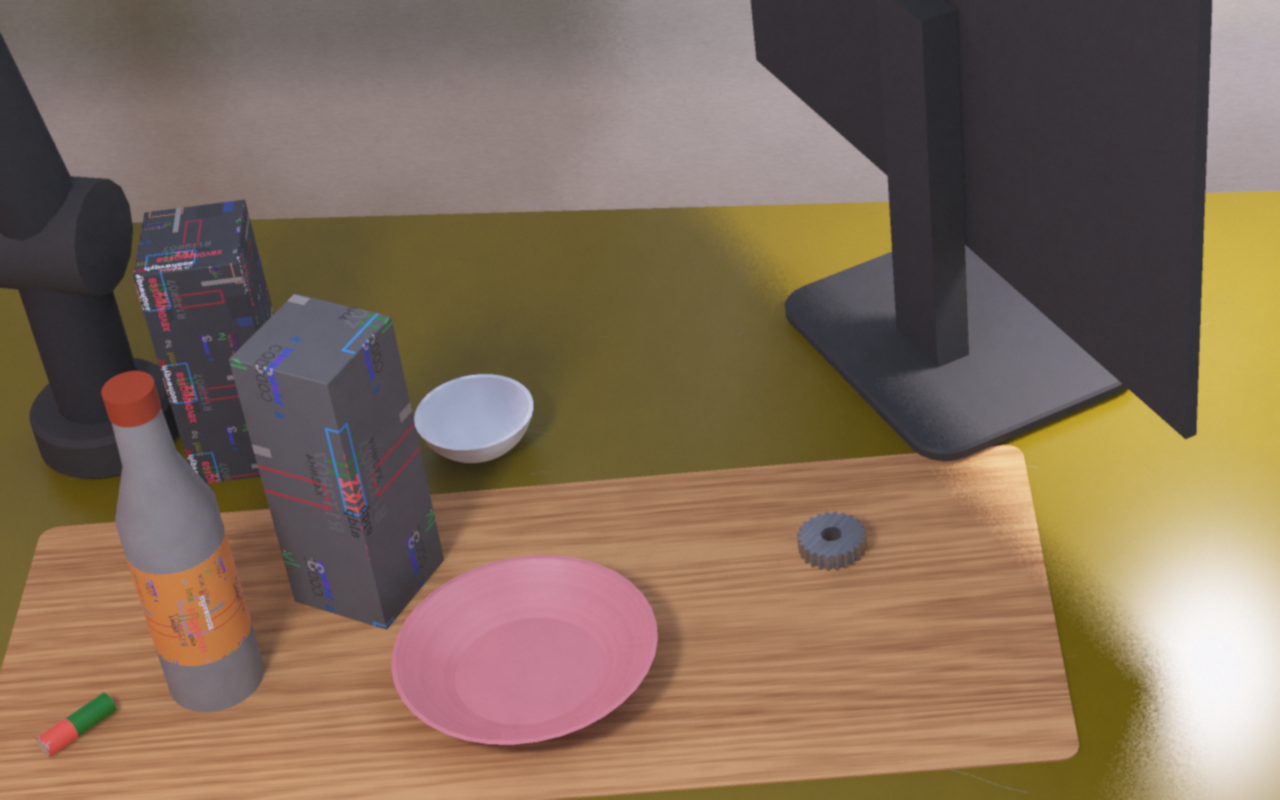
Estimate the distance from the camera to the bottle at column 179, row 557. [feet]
4.7 feet

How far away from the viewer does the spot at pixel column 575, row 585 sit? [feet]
5.0 feet

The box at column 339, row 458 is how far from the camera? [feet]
4.8 feet

